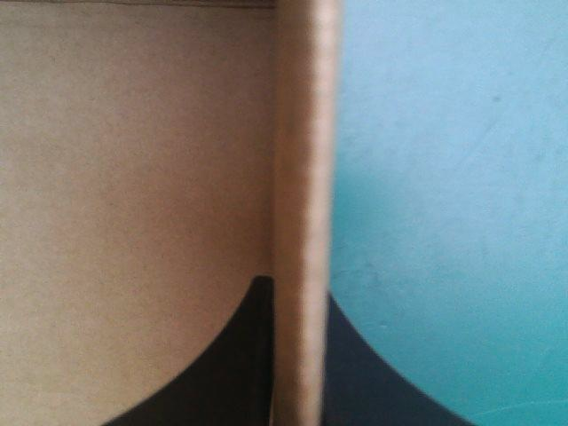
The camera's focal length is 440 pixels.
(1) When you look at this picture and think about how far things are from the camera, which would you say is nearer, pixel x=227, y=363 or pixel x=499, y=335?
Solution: Pixel x=227, y=363
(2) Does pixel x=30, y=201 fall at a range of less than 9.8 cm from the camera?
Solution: No
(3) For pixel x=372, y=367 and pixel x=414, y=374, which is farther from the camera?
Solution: Pixel x=414, y=374
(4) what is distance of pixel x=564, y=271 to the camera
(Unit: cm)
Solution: Approximately 16.7 cm
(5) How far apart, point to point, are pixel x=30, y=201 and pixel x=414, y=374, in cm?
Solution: Approximately 15.8 cm
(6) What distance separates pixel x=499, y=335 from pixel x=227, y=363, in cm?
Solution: Approximately 13.6 cm
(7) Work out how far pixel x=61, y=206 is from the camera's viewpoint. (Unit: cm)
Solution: Approximately 15.5 cm
